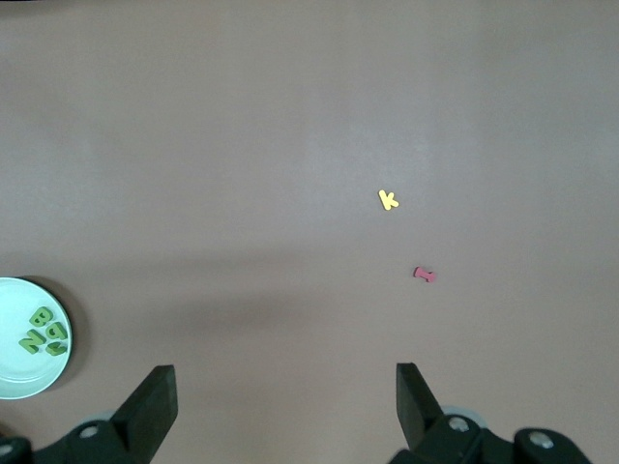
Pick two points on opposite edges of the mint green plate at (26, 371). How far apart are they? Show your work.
True size ≈ 17.4 cm
Opposite edges: (36, 285), (36, 393)
Size in pixels = 393 − 285 = 108 px
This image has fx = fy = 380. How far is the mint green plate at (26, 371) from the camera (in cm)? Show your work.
Depth = focal length × true size / size in pixels = 380 × 17.4 / 108 = 61.2 cm
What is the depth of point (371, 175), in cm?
60.2
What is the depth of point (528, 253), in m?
0.612
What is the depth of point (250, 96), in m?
0.592
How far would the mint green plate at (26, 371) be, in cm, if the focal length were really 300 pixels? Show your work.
Depth = focal length × true size / size in pixels = 300 × 17.4 / 108 = 48.3 cm
